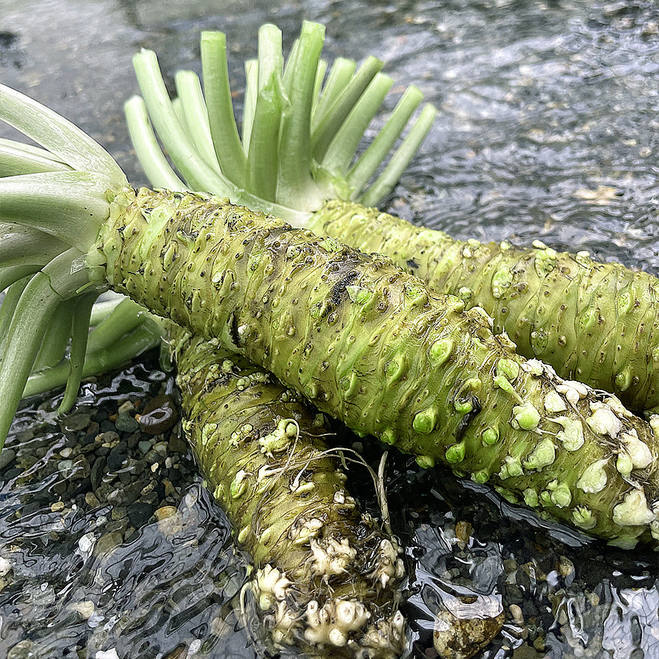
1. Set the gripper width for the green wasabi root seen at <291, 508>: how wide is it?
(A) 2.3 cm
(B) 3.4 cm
B
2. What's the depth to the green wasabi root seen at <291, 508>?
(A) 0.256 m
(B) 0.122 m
A
